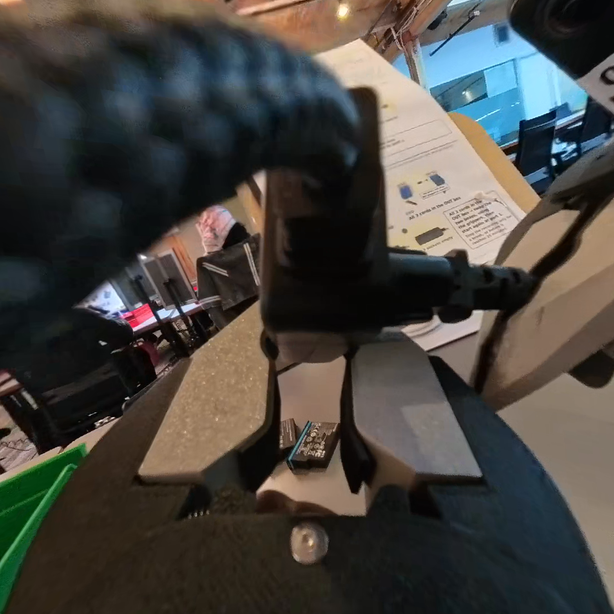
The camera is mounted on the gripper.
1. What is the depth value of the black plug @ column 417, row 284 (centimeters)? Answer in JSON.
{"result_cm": 8.0}
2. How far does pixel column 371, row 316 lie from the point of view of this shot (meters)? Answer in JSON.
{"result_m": 0.075}
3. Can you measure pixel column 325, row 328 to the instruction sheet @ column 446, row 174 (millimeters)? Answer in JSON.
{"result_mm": 416}
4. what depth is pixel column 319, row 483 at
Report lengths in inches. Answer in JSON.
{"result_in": 10.9}
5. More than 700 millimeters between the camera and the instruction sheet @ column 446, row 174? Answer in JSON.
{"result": false}
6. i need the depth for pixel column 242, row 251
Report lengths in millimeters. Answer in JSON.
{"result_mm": 1870}
